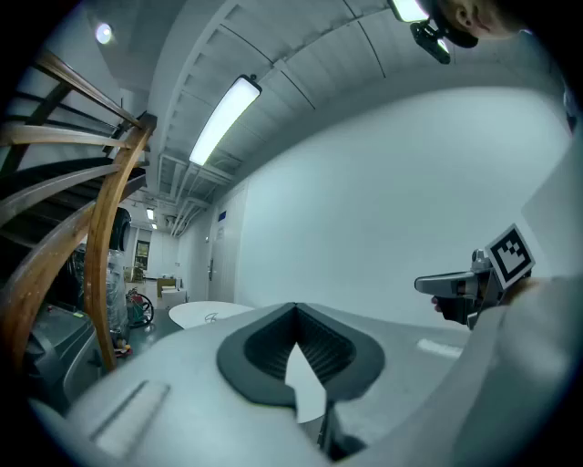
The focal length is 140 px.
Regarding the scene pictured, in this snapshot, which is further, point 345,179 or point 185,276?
point 185,276

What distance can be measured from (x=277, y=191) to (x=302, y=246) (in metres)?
0.54

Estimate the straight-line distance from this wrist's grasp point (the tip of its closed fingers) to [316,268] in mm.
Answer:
672

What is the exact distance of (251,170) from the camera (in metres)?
1.51

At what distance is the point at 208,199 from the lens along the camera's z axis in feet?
8.03

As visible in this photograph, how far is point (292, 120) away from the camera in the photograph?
117.6cm

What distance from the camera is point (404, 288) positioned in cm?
46.7

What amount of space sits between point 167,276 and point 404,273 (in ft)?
18.20

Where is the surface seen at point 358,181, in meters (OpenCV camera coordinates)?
(0.355, -0.292, 0.681)

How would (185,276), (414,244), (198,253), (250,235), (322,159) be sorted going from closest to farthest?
(414,244) < (322,159) < (250,235) < (198,253) < (185,276)

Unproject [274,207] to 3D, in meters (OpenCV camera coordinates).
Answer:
(-0.149, -0.220, 1.093)

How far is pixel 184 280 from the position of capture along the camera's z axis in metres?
3.24

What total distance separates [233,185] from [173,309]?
5.298 feet

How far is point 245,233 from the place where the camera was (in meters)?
1.31

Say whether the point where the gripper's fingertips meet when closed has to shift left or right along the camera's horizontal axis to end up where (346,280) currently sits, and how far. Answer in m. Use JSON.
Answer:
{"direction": "right", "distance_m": 0.255}

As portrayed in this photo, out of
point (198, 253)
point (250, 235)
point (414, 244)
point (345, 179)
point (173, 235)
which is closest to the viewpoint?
point (414, 244)

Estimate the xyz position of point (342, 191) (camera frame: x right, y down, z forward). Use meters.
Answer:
(0.281, -0.241, 0.734)

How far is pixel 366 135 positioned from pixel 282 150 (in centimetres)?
77.2

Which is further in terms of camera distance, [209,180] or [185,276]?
[185,276]

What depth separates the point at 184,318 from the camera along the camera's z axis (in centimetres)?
61.5

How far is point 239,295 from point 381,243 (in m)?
1.25

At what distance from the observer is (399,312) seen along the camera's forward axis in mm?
454

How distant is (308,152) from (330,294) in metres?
0.98

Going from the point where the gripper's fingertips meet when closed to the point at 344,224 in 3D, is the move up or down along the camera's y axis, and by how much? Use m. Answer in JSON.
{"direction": "up", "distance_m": 0.105}

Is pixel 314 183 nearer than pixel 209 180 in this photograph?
Yes

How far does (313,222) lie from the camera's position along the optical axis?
32.50 inches

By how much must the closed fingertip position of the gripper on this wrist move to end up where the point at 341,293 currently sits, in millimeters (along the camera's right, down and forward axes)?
(232, 240, 529)
